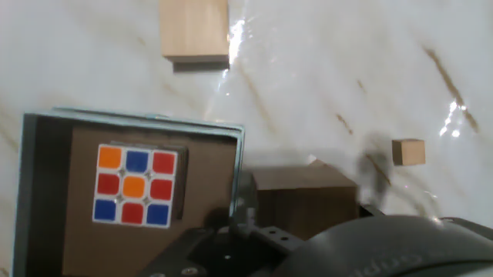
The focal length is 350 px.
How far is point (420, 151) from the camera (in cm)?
29.8
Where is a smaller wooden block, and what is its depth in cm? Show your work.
Pixel: (408, 148)
Edges: (408, 139), (408, 165)
Size in pixels = 165 - 139 = 26 px
True size ≈ 2.2 cm
Distance = focal length * true size / size in pixels = 350 * 2.2 / 26 = 29.6 cm
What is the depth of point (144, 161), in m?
0.248
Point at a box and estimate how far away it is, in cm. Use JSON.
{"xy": [67, 245], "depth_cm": 30.9}
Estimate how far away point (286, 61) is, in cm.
30.5
